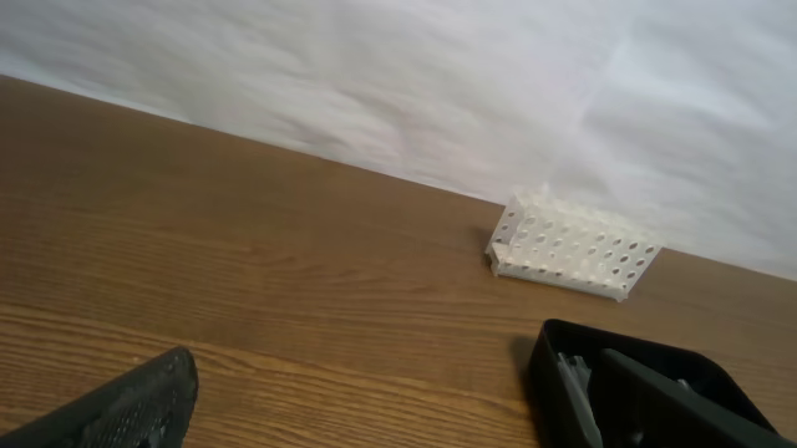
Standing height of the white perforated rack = 4 in
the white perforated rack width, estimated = 4 in
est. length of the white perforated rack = 8 in
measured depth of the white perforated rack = 18 in
